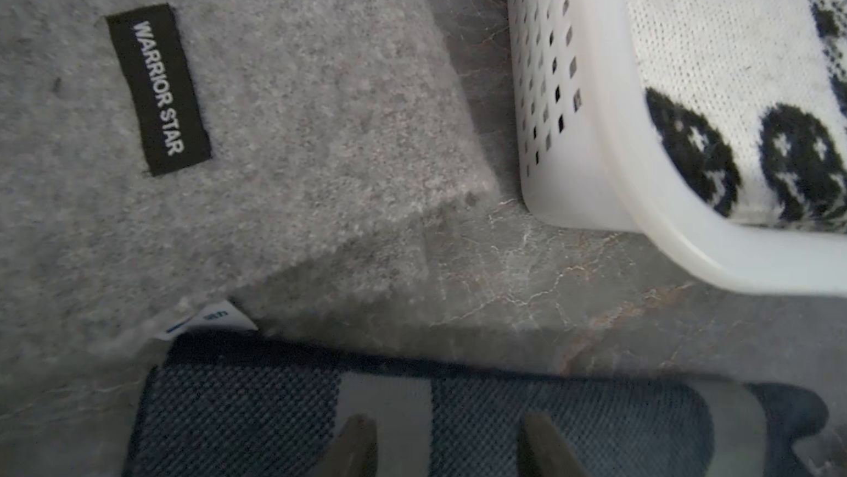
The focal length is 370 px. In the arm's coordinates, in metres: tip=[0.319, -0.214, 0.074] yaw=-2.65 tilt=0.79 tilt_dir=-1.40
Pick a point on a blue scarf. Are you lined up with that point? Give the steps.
Blue scarf: pixel (241, 457)
Spot straight below the gripper: (425, 420)
Gap right in the picture ~ -0.051 m
Gap up in the picture ~ -0.011 m
Picture right, in the arm's axes = (cos(yaw), sin(yaw)) = (cos(-2.65), sin(-2.65)) = (-0.882, -0.472)
Picture up, in the arm's axes = (-sin(yaw), cos(yaw)) = (0.472, -0.882)
Move = gap right * picture right + gap up * picture up = -0.051 * (-0.882, -0.472) + (-0.011) * (0.472, -0.882) = (0.040, 0.034) m
Target = tip + move = (0.319, -0.214) + (0.040, 0.034) = (0.359, -0.180) m
Length of the move = sqrt(0.040**2 + 0.034**2) = 0.052 m
Lined up (within 0.02 m)? 0.052 >= 0.02, so no
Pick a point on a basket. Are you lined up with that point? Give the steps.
Basket: pixel (554, 68)
Spot straight below the gripper: (425, 420)
Gap right in the picture ~ 0.044 m
Gap up in the picture ~ 0.109 m
Picture right, in the arm's axes = (cos(yaw), sin(yaw)) = (cos(-2.65), sin(-2.65)) = (-0.882, -0.472)
Picture up, in the arm's axes = (-sin(yaw), cos(yaw)) = (0.472, -0.882)
Move = gap right * picture right + gap up * picture up = 0.044 * (-0.882, -0.472) + 0.109 * (0.472, -0.882) = (0.013, -0.117) m
Target = tip + move = (0.319, -0.214) + (0.013, -0.117) = (0.332, -0.331) m
Length of the move = sqrt(0.013**2 + (-0.117)**2) = 0.118 m
Lined up (within 0.02 m)? 0.118 >= 0.02, so no
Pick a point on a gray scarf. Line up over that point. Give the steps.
Gray scarf: pixel (281, 137)
Spot straight below the gripper: (425, 420)
Gap right in the picture ~ -0.047 m
Gap up in the picture ~ 0.076 m
Picture right, in the arm's axes = (cos(yaw), sin(yaw)) = (cos(-2.65), sin(-2.65)) = (-0.882, -0.472)
Picture up, in the arm's axes = (-sin(yaw), cos(yaw)) = (0.472, -0.882)
Move = gap right * picture right + gap up * picture up = -0.047 * (-0.882, -0.472) + 0.076 * (0.472, -0.882) = (0.077, -0.045) m
Target = tip + move = (0.319, -0.214) + (0.077, -0.045) = (0.396, -0.259) m
Length of the move = sqrt(0.077**2 + (-0.045)**2) = 0.089 m
Lined up already (within 0.02 m)? 0.089 >= 0.02, so no
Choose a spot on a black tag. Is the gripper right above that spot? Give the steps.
Black tag: pixel (157, 89)
Spot straight below the gripper: (425, 420)
Gap right in the picture ~ -0.083 m
Gap up in the picture ~ 0.087 m
Picture right, in the arm's axes = (cos(yaw), sin(yaw)) = (cos(-2.65), sin(-2.65)) = (-0.882, -0.472)
Picture up, in the arm's axes = (-sin(yaw), cos(yaw)) = (0.472, -0.882)
Move = gap right * picture right + gap up * picture up = -0.083 * (-0.882, -0.472) + 0.087 * (0.472, -0.882) = (0.114, -0.038) m
Target = tip + move = (0.319, -0.214) + (0.114, -0.038) = (0.433, -0.252) m
Length of the move = sqrt(0.114**2 + (-0.038)**2) = 0.120 m
Lined up (within 0.02 m)? 0.120 >= 0.02, so no
